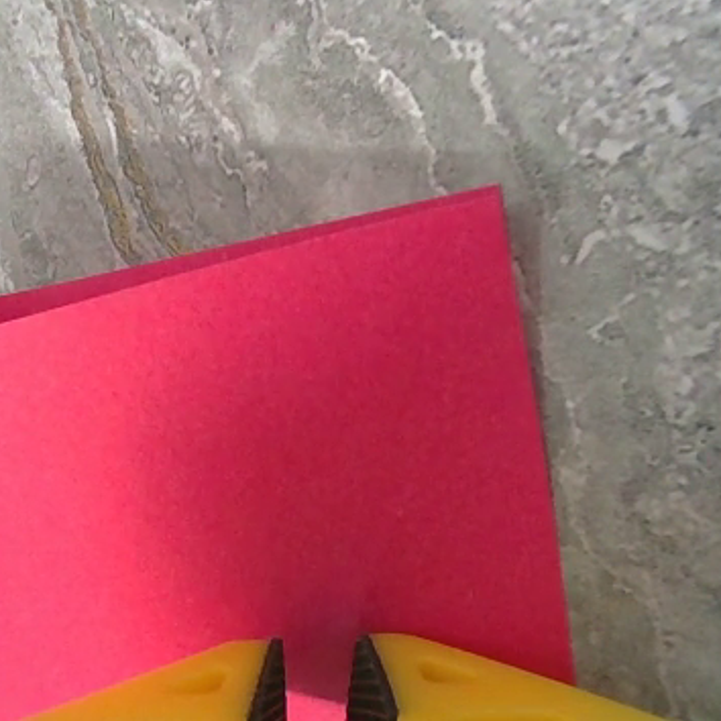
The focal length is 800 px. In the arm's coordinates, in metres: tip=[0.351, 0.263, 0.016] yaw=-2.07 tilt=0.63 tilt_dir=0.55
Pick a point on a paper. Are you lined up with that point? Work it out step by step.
Paper: at (216, 473)
Where the gripper would land if it went straight down: (327, 672)
Error right in the picture: about -0.007 m
Error up in the picture: about 0.026 m
Picture right, in the arm's axes = (cos(yaw), sin(yaw)) = (cos(-2.07), sin(-2.07)) = (-0.479, -0.878)
Picture up, in the arm's axes = (-sin(yaw), cos(yaw)) = (0.878, -0.479)
Move = error right * picture right + error up * picture up = -0.007 * (-0.479, -0.878) + 0.026 * (0.878, -0.479) = (0.026, -0.006) m
Goal = tip + move = (0.351, 0.263) + (0.026, -0.006) = (0.377, 0.257) m
Length of the move = sqrt(0.026^2 + (-0.006)^2) = 0.027 m
Lined up (within 0.02 m)? 0.027 >= 0.02, so no
